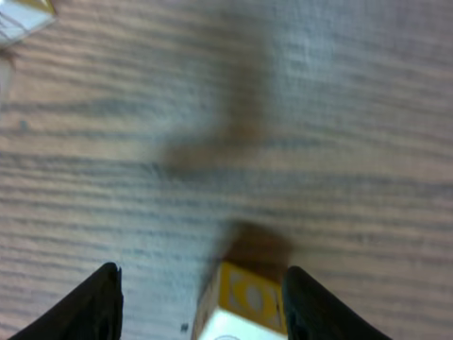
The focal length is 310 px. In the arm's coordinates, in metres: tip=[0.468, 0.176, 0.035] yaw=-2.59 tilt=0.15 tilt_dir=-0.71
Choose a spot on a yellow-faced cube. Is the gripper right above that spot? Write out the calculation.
Yellow-faced cube: pixel (241, 307)
Going straight down, the gripper lands at: (213, 223)
Error right in the image ≈ 0.012 m
Error up in the image ≈ -0.023 m
Image right, in the arm's axes = (cos(yaw), sin(yaw)) = (cos(-2.59), sin(-2.59)) = (-0.852, -0.524)
Image up, in the arm's axes = (-sin(yaw), cos(yaw)) = (0.524, -0.852)
Move = error right · image right + error up · image up = 0.012 · (-0.852, -0.524) + (-0.023) · (0.524, -0.852) = (-0.022, 0.013) m
Goal = tip + move = (0.468, 0.176) + (-0.022, 0.013) = (0.446, 0.189) m
Distance to move = √((-0.022)² + 0.013²) = 0.026 m
Lined up (within 0.02 m)? 0.026 ≥ 0.02, so no
